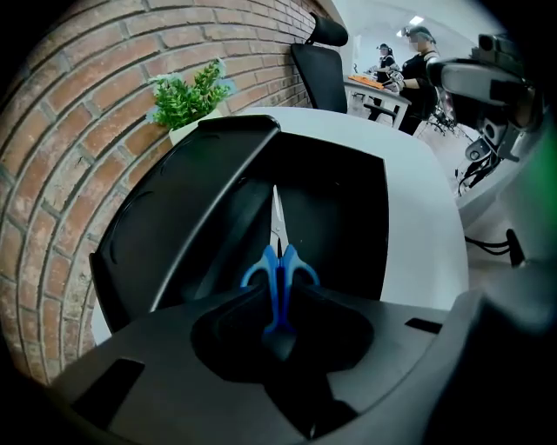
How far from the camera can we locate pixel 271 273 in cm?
10.8

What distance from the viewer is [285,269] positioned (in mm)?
110

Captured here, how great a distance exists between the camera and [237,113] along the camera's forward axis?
37.1 centimetres

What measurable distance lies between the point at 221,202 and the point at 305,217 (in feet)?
0.34

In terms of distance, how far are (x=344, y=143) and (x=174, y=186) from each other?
29.7 cm

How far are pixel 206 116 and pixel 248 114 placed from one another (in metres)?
0.23

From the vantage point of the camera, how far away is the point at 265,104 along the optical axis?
0.47 m

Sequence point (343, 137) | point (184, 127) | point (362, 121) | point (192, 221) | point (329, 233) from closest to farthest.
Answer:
point (192, 221)
point (329, 233)
point (184, 127)
point (343, 137)
point (362, 121)

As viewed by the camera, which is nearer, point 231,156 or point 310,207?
point 231,156

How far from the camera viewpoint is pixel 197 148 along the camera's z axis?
0.14 meters

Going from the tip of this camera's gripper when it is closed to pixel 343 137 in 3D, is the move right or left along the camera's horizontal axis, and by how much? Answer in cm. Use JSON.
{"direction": "right", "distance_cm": 13.3}

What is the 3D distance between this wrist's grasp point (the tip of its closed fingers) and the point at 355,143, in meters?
0.29

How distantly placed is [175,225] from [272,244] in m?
0.09

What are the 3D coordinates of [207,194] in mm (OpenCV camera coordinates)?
(-58, -22, 98)

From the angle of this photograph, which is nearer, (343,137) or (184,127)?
(184,127)

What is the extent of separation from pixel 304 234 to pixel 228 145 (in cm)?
13.4

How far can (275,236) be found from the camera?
12.9cm

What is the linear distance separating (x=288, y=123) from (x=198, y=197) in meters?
0.32

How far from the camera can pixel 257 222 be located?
156 millimetres

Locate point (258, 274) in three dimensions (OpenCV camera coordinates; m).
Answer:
(-0.019, 0.047, 0.112)

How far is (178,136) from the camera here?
0.622 ft

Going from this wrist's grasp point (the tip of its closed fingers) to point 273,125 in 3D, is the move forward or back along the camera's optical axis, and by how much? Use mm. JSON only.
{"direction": "forward", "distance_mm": 21}

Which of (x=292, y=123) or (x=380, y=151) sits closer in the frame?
(x=380, y=151)

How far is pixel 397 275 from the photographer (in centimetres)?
11.9

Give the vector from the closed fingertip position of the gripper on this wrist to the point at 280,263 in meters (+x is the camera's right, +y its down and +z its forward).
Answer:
(-0.007, -0.015, 0.004)

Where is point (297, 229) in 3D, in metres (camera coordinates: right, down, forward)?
(0.022, 0.010, 0.158)

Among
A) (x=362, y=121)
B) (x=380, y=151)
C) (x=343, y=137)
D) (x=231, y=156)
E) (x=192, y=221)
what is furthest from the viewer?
(x=362, y=121)
